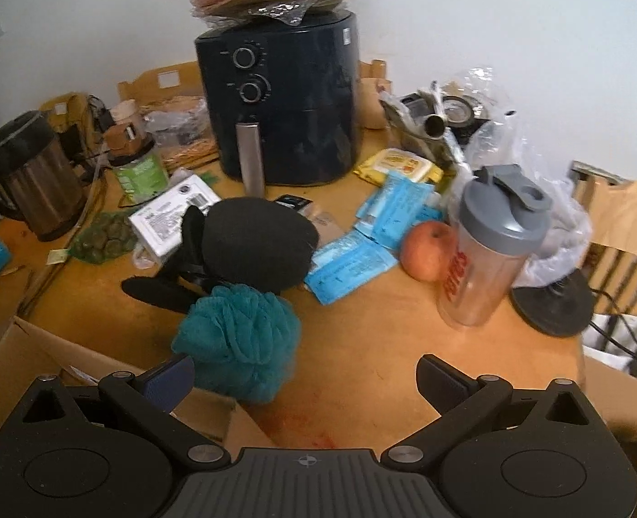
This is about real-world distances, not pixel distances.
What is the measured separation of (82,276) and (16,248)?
30.6cm

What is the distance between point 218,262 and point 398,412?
232 mm

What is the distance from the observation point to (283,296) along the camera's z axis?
1.369ft

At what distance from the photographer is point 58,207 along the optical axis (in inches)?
20.68

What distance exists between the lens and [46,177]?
48.0cm

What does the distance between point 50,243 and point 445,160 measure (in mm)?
767

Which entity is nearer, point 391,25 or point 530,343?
point 530,343

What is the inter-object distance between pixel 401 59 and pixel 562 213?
0.501 meters

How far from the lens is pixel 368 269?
42.2 cm

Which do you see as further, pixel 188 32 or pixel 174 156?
pixel 188 32

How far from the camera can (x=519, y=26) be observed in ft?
1.680

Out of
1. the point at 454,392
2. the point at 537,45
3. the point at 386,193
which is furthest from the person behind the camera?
the point at 537,45

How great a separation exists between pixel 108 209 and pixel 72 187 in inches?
3.89

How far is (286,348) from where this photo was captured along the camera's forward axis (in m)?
0.304

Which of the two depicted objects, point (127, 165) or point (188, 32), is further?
point (188, 32)

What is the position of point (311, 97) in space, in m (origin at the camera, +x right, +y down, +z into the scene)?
(-0.008, -0.225, 0.439)

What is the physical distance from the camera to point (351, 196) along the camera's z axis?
541 mm

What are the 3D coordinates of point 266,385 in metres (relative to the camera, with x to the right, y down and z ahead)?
(-0.047, 0.116, 0.297)

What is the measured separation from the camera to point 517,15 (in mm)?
496

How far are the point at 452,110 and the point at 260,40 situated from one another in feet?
0.999

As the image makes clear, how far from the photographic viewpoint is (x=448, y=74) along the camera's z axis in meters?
0.653

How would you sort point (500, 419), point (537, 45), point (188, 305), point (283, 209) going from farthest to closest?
point (537, 45) > point (283, 209) > point (188, 305) > point (500, 419)

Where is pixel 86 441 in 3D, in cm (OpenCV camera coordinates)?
(-5.0, 3.9, 5.3)
